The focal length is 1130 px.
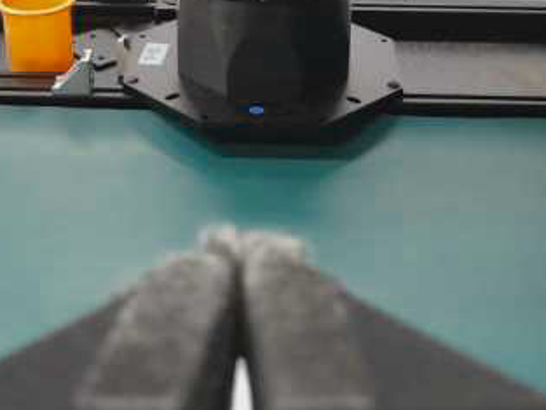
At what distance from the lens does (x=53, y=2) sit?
85.9cm

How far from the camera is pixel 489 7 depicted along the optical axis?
94.4 centimetres

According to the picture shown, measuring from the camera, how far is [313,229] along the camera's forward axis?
696mm

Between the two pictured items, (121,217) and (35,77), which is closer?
(121,217)

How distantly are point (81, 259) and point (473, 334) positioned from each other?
229mm

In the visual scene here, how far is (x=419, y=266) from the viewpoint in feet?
2.18

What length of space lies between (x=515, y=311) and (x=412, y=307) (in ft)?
0.19

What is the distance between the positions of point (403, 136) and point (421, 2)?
0.646 ft

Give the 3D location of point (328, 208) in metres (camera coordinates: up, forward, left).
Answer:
(-0.002, 0.717, -0.035)

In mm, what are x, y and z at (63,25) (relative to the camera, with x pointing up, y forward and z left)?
(132, 832, 153)

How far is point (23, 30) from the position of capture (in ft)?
2.70

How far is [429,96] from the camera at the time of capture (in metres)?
0.84

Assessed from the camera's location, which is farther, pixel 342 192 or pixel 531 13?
pixel 531 13

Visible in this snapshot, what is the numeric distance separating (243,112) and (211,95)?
0.03 metres

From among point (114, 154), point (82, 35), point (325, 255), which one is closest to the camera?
point (325, 255)

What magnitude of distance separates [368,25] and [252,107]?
0.23 metres

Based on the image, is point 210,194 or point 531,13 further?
point 531,13

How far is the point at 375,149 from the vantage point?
30.84 inches

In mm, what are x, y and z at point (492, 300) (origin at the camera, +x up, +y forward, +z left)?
(-54, 639, -124)

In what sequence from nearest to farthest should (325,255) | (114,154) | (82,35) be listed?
(325,255)
(114,154)
(82,35)

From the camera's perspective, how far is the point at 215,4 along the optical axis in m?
0.72

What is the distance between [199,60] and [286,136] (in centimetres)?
7.8

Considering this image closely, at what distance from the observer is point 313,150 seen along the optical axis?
778mm
